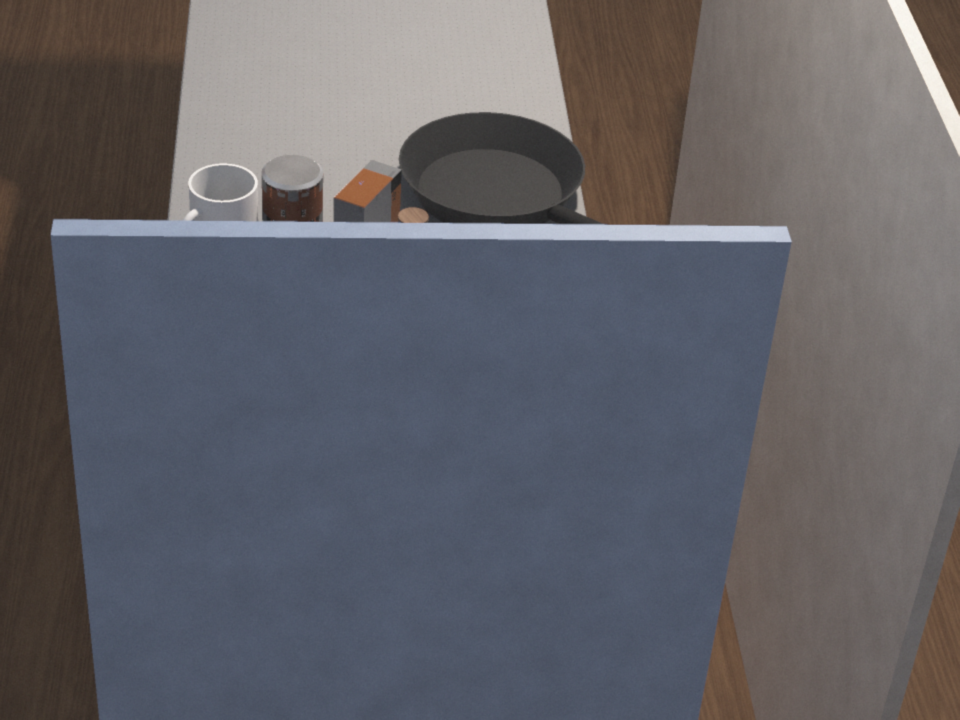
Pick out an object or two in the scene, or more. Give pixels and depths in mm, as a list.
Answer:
- pan [493, 170]: 2552 mm

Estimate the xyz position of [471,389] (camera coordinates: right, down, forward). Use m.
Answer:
(-0.007, 0.023, 1.539)

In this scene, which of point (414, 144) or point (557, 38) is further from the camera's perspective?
point (557, 38)

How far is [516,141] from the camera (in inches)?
101.77

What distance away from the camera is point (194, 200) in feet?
7.528

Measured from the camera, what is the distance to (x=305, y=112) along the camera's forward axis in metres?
2.643

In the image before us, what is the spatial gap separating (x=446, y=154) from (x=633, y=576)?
101.4 cm

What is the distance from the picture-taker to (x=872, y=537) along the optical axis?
2.304 metres

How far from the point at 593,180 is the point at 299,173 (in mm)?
1731

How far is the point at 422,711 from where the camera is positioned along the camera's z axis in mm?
1781

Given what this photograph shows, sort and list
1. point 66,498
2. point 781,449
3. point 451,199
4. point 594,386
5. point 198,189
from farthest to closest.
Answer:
1. point 66,498
2. point 781,449
3. point 451,199
4. point 198,189
5. point 594,386

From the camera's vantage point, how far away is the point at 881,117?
2274 mm

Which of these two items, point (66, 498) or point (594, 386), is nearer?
point (594, 386)

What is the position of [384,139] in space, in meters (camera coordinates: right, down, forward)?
(-0.128, -0.295, 2.602)

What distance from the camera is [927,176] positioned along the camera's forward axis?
2.103 meters

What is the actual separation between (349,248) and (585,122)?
277.6 centimetres

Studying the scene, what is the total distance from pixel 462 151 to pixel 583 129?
159.6 cm

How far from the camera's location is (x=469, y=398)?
1.545 metres
